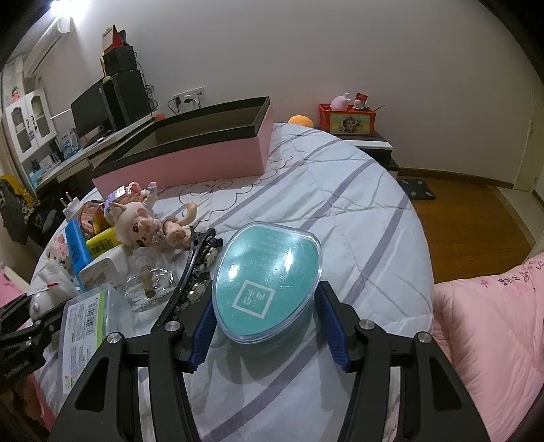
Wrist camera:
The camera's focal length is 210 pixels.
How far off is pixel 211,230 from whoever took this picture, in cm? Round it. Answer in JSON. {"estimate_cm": 16}
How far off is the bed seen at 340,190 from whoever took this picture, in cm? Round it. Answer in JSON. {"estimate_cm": 19}
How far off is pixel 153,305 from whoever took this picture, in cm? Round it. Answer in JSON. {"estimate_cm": 13}
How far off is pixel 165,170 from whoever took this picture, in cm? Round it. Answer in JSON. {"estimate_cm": 23}
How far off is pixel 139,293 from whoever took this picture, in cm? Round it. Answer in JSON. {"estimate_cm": 13}
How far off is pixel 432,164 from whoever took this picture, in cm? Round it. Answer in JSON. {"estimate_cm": 131}
